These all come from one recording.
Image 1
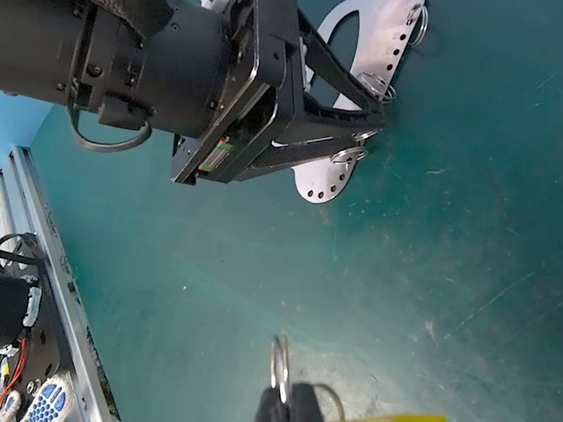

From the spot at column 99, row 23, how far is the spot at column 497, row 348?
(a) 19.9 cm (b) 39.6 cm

(a) 19.9 cm

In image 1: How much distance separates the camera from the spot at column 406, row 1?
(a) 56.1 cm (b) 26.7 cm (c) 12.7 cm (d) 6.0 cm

(b) 26.7 cm

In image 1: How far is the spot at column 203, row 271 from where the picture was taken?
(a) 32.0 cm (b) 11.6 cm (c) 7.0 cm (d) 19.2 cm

(a) 32.0 cm

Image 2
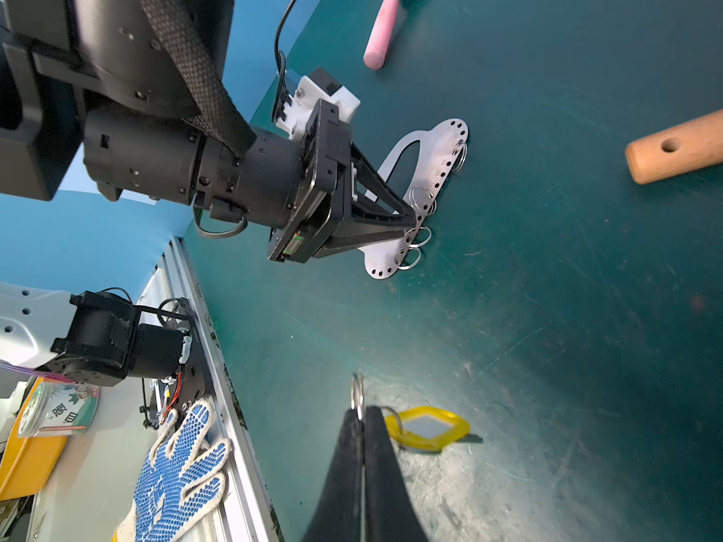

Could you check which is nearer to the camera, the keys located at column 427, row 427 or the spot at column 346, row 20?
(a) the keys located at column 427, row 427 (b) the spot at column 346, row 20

(a) the keys located at column 427, row 427

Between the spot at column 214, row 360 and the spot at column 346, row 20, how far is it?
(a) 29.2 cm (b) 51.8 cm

(b) 51.8 cm

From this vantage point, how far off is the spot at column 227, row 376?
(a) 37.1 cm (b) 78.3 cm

(a) 37.1 cm

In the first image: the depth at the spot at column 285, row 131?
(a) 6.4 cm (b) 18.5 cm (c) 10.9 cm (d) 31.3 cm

(b) 18.5 cm

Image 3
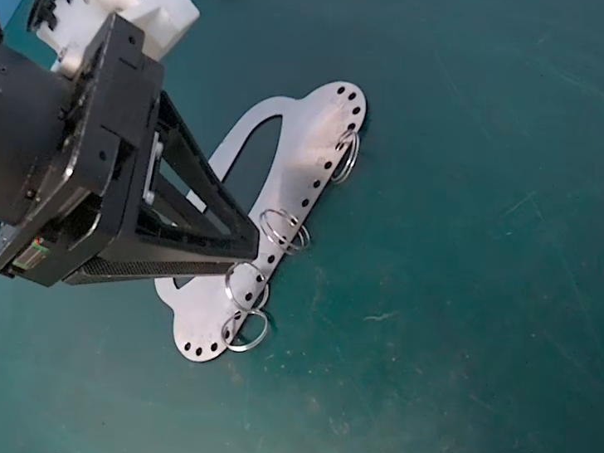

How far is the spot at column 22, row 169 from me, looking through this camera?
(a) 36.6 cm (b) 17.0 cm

(b) 17.0 cm

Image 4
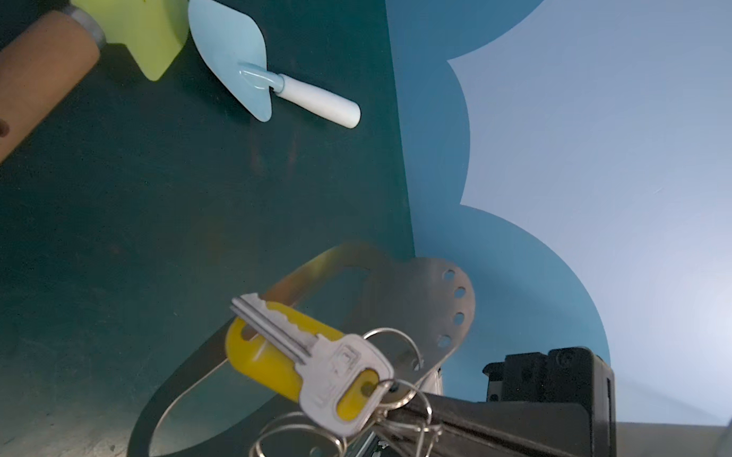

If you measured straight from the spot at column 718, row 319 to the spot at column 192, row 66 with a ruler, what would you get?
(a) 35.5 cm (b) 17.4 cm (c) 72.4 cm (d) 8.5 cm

(c) 72.4 cm

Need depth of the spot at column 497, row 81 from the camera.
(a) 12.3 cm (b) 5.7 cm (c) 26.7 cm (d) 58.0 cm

(d) 58.0 cm

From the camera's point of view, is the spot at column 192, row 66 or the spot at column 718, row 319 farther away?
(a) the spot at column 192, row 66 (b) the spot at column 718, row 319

(b) the spot at column 718, row 319

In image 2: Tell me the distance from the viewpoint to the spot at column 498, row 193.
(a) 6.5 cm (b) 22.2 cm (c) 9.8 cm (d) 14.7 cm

(b) 22.2 cm

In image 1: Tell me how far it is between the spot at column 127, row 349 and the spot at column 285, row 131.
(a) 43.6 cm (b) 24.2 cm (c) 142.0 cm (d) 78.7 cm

(b) 24.2 cm

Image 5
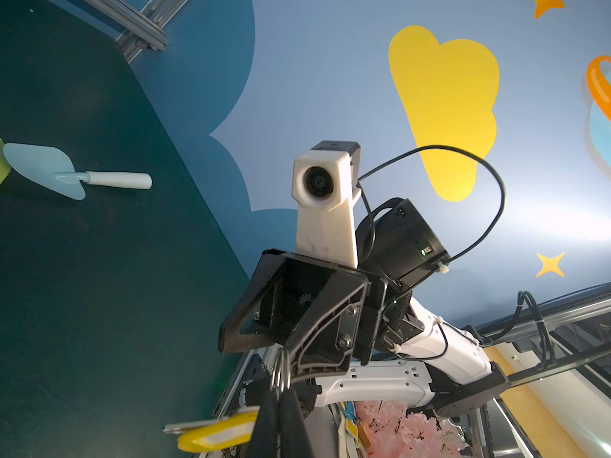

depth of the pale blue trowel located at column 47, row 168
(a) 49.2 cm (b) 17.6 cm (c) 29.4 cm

(c) 29.4 cm

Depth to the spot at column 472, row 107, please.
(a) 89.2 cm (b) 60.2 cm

(b) 60.2 cm

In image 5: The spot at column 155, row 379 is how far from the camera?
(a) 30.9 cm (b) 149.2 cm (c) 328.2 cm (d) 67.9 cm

(a) 30.9 cm

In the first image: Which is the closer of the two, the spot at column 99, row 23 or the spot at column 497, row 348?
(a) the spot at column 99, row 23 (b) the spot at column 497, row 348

(a) the spot at column 99, row 23

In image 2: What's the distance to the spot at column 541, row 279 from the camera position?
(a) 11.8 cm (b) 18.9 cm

(b) 18.9 cm

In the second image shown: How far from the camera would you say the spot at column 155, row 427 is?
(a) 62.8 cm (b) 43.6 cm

(b) 43.6 cm

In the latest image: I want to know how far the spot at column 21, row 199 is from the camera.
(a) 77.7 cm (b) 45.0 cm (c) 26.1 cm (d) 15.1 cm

(c) 26.1 cm

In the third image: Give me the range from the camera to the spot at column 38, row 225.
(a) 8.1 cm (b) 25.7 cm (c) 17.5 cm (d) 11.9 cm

(c) 17.5 cm

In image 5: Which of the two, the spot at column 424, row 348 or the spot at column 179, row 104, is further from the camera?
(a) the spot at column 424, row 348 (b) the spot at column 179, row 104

(b) the spot at column 179, row 104

